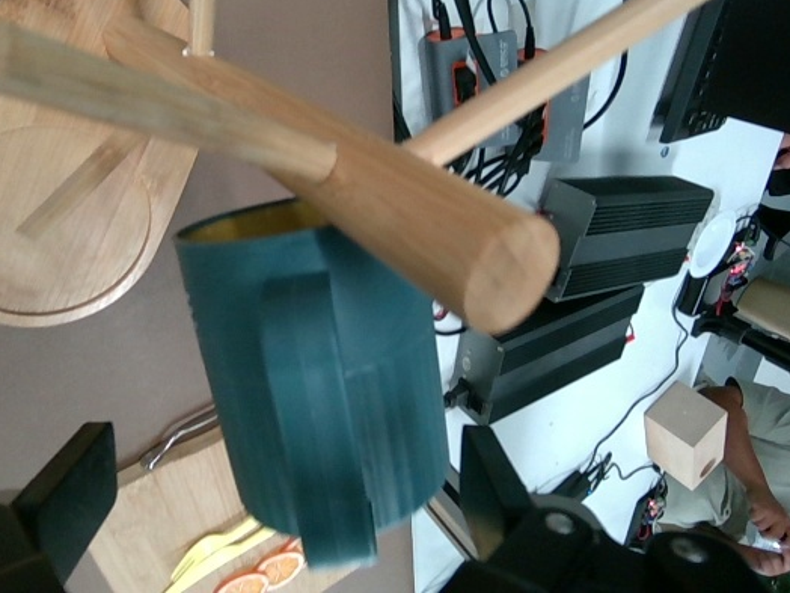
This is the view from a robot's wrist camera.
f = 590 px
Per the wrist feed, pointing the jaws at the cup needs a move up.
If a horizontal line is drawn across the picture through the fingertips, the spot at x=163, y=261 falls above it.
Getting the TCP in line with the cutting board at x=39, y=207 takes 0.151 m left and 0.064 m up.
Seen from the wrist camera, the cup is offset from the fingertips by 0.009 m right.
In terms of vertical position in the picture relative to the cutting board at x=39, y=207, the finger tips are further down.
